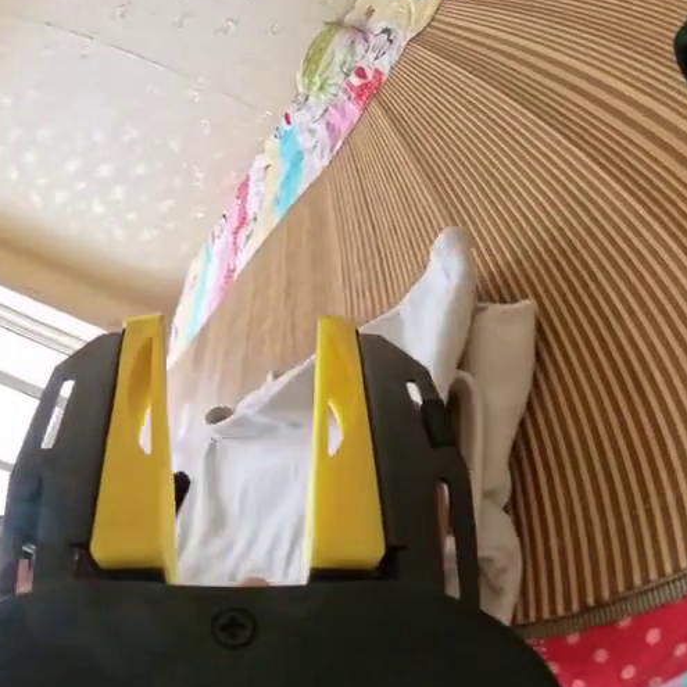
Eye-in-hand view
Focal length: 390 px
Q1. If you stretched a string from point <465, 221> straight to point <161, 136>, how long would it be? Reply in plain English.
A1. Best guess: 1.57 m.

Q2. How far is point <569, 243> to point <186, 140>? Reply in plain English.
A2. About 1.65 m, straight-line.

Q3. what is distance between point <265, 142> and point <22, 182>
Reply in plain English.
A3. approx 1.33 m

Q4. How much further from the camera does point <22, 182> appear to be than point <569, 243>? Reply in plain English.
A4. Just about 1.18 m.

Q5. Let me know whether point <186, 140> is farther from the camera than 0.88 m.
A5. Yes

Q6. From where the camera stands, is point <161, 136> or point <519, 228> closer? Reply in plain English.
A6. Point <519, 228>, I think.

